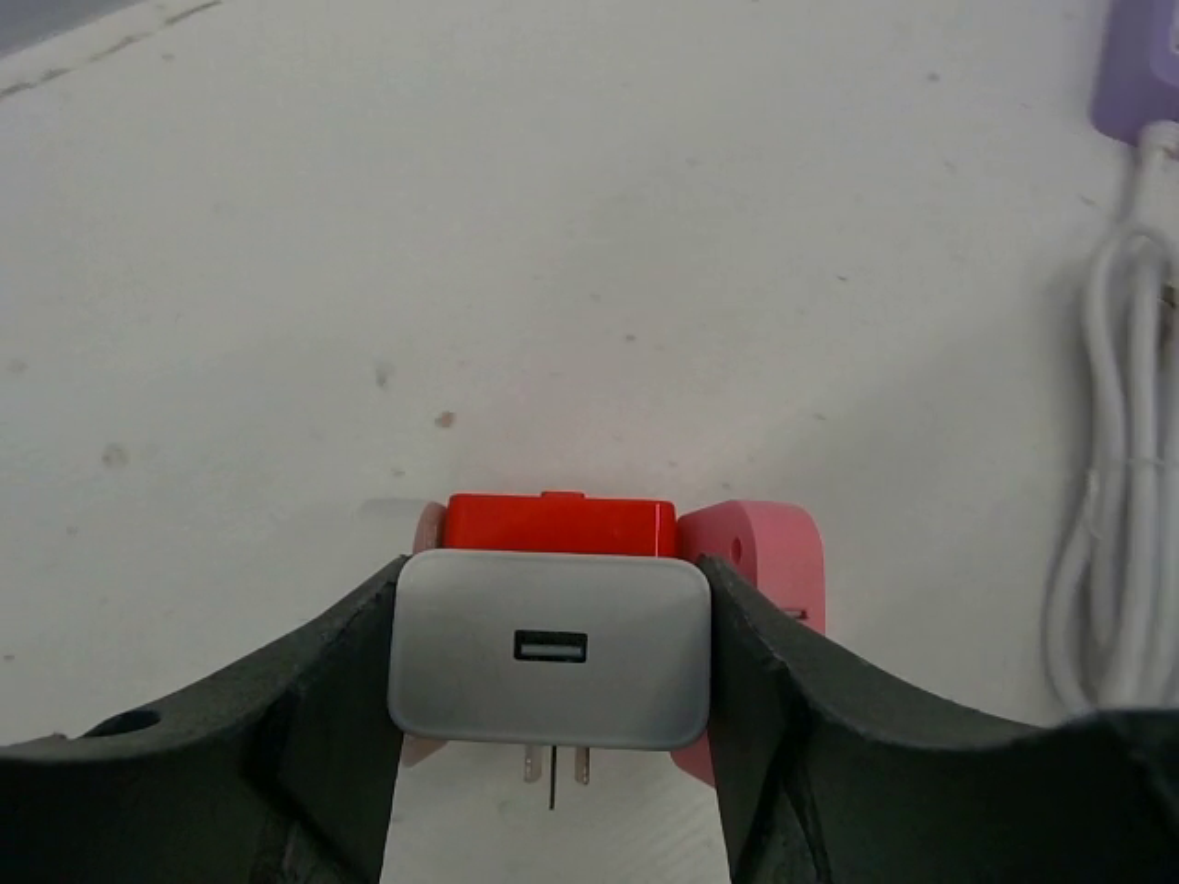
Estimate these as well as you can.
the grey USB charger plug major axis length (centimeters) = 5
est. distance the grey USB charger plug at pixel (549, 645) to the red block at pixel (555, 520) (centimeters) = 6
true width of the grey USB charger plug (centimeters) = 3
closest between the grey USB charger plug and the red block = grey USB charger plug
